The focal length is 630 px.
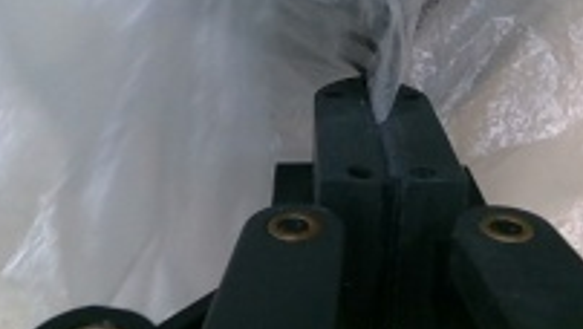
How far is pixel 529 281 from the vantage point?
0.07 meters

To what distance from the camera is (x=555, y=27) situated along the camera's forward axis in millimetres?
127

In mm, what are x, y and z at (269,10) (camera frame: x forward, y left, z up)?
(127, 4, 32)

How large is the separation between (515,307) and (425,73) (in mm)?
69

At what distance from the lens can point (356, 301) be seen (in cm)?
8.5

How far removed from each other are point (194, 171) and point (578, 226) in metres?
0.07

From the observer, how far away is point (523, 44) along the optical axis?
0.412 feet

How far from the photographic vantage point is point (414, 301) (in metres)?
0.08

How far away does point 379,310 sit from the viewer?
0.09m

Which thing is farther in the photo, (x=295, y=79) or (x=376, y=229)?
(x=295, y=79)

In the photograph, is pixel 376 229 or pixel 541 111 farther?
pixel 541 111

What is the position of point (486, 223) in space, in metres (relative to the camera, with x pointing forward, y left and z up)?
(0.076, -0.024, -0.007)

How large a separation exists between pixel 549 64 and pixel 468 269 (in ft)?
0.23

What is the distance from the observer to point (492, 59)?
124 mm

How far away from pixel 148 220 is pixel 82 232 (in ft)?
0.04

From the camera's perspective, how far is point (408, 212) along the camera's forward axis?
0.08 meters

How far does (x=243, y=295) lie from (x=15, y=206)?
82 millimetres

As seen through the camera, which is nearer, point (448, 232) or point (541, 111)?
point (448, 232)

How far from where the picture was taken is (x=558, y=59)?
12.4cm

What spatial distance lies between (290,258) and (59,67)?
0.289ft

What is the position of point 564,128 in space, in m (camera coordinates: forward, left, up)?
(0.119, -0.053, 0.007)
